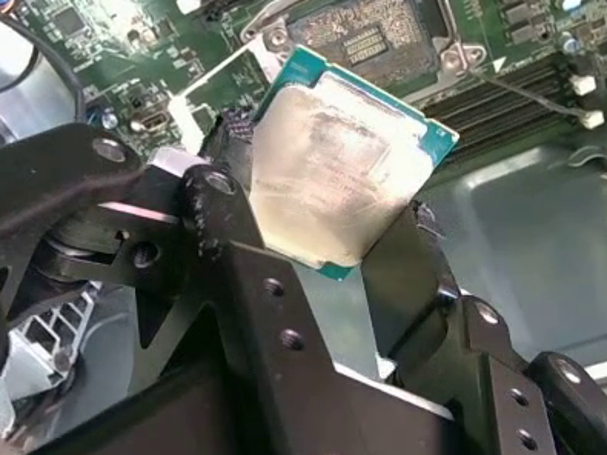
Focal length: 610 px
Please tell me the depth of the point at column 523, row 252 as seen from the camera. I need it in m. Looks like 0.281 meters.
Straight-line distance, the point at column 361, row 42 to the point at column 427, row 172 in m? Roughly 0.162 meters.
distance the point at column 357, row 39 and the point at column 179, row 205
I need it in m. My estimate is 0.203 meters.
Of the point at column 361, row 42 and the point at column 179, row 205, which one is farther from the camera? The point at column 361, row 42.
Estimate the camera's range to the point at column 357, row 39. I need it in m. It's about 0.290 meters away.
